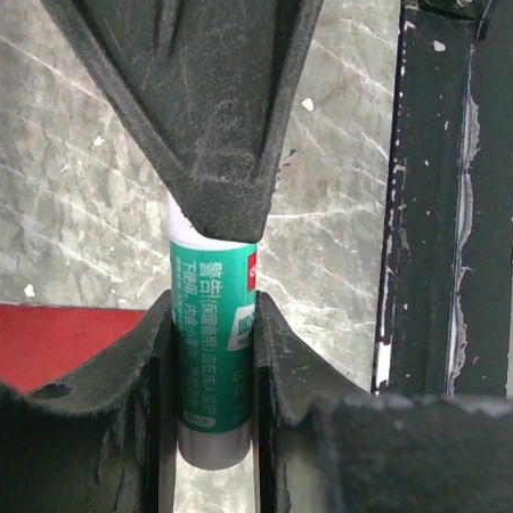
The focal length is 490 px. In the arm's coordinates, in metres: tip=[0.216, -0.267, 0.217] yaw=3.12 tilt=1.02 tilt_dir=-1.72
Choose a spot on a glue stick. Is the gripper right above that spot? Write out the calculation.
Glue stick: at (213, 265)
Where the gripper would land: (221, 300)
Gap right in the picture: about -0.009 m
Gap up in the picture: about 0.007 m
Picture right, in the arm's axes = (cos(yaw), sin(yaw)) = (cos(3.12), sin(3.12)) = (-1.000, 0.022)
Picture up, in the arm's axes = (-sin(yaw), cos(yaw)) = (-0.022, -1.000)
Move = gap right * picture right + gap up * picture up = -0.009 * (-1.000, 0.022) + 0.007 * (-0.022, -1.000) = (0.009, -0.007) m
Target = tip + move = (0.216, -0.267) + (0.009, -0.007) = (0.225, -0.274) m
Length of the move = sqrt(0.009^2 + (-0.007)^2) = 0.011 m
Lined up (within 0.02 m)? 0.011 < 0.02, so yes
